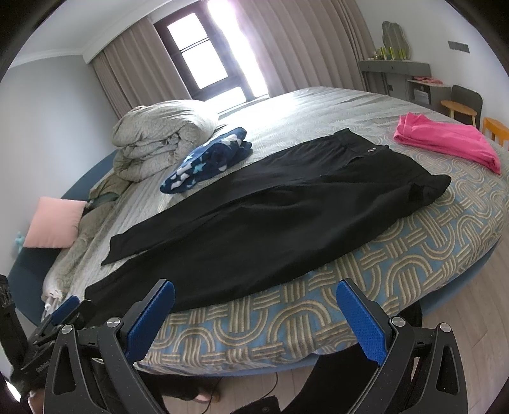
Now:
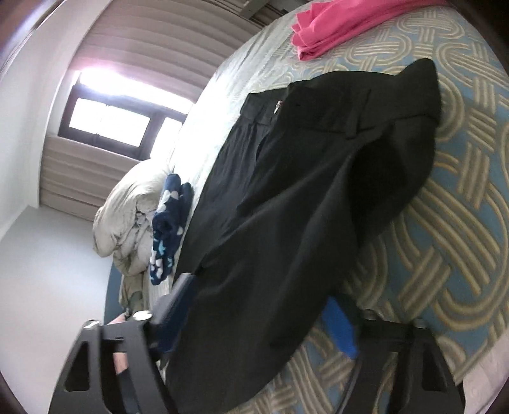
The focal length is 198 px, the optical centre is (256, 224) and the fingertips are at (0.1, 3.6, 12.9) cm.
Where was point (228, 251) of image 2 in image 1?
[303, 192]
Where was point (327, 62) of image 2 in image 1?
[406, 150]
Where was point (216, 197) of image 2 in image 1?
[289, 165]
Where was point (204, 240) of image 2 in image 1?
[261, 182]
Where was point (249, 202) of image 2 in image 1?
[333, 177]
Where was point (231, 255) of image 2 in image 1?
[304, 194]
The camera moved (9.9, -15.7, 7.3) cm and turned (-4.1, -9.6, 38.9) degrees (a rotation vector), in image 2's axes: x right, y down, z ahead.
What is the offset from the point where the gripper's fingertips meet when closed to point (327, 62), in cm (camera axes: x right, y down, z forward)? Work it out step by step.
Same point in image 1: (406, 150)
Lens distortion: too large to triangulate
Estimated depth ≈ 17.4 cm
Right of the camera ≈ 8.9 cm
Down from the camera ≈ -20.3 cm
Offset = (right, down, depth) - fingertips = (8.9, -20.3, 17.4) - (0.1, 3.6, 12.9) = (8.8, -23.9, 4.5) cm
Between the fingers? no
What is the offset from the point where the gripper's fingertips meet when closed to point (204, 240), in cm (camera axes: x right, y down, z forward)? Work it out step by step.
Same point in image 1: (261, 182)
Lens distortion: small
Without the rotation = (261, 182) rotated by (4.1, 9.6, -38.9) degrees = (259, 163)
Parallax in y = 163 - 240 = -77 px
Pixels from centre = 163 - 224 = -61 px
Depth = (focal length * move down - pixels from centre * move ahead) / parallax = (198 * (-15.7) - (-61) * 7.3) / (-77) = (-3108.6 - (-445.3)) / (-77) = -2663.3 / (-77) = 34.6 cm
Right of the camera ≈ -9.3 cm
Down from the camera ≈ 2.9 cm
Offset = (right, down, depth) - fingertips = (-9.3, 2.9, 34.6) - (0.1, 3.6, 12.9) = (-9.4, -0.7, 21.7) cm
Between the fingers? no
